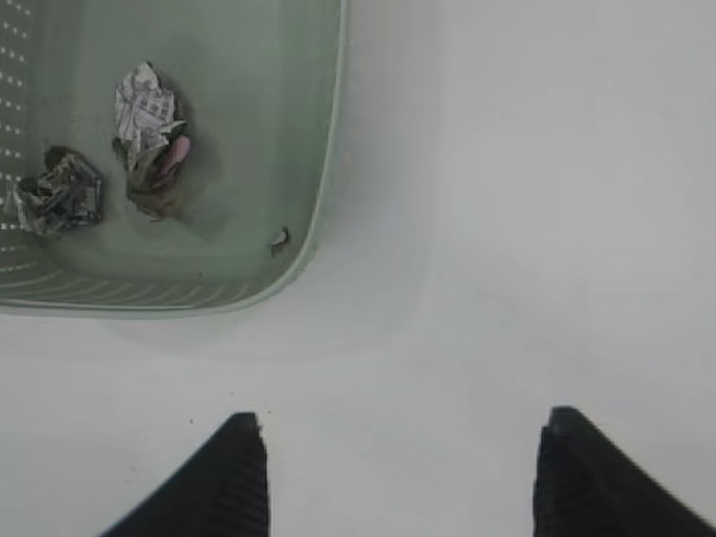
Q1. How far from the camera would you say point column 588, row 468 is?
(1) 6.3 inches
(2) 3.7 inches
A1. 2

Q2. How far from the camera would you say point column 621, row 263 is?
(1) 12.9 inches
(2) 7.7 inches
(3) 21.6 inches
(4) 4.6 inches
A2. 1

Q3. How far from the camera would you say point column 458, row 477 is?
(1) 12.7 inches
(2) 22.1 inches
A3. 1

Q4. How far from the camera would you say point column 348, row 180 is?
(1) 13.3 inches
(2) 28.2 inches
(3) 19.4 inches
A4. 1

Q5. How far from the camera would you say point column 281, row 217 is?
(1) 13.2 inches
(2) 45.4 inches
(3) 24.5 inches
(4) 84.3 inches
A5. 1

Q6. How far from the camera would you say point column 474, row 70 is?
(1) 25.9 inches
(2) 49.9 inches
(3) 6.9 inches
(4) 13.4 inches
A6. 4

